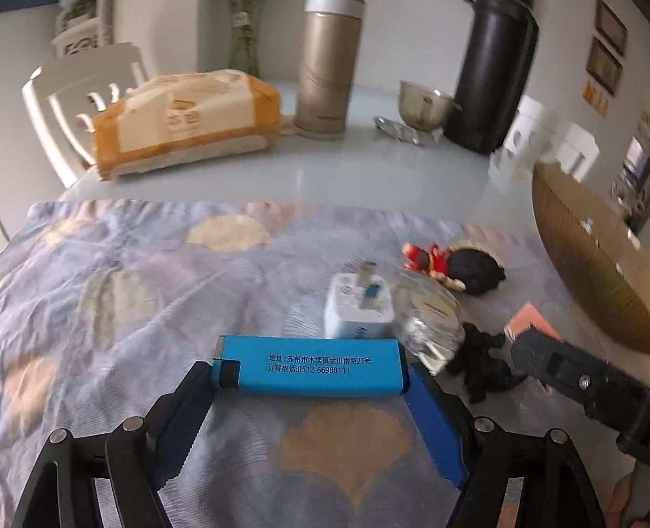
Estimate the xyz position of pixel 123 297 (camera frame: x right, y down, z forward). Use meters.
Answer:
(-0.114, 0.017, 0.134)

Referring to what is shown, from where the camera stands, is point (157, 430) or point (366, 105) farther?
point (366, 105)

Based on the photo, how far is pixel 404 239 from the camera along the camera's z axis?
21.0cm

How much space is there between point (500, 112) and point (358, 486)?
546 mm

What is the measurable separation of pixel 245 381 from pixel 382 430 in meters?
0.065

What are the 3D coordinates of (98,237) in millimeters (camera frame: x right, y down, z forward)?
(-166, -23, 165)

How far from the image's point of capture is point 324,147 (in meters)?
0.326

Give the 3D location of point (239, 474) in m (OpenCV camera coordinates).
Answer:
(-0.033, 0.083, 0.088)

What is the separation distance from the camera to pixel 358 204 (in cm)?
23.8

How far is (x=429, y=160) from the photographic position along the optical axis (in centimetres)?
36.1

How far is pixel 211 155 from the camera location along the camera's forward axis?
0.863 feet

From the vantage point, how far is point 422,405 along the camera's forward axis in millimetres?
95

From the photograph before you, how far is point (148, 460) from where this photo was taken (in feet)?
0.175

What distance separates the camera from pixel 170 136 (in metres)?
0.228

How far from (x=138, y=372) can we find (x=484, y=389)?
175 millimetres

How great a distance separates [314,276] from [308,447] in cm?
9.5

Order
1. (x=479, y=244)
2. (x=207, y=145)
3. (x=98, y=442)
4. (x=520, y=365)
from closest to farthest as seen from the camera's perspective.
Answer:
(x=98, y=442) < (x=520, y=365) < (x=479, y=244) < (x=207, y=145)

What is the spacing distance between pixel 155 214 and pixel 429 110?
45.0 centimetres

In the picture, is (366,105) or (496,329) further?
(366,105)

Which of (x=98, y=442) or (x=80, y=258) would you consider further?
(x=80, y=258)

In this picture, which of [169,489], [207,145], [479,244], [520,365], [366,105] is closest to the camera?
[169,489]

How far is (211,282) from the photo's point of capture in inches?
6.03
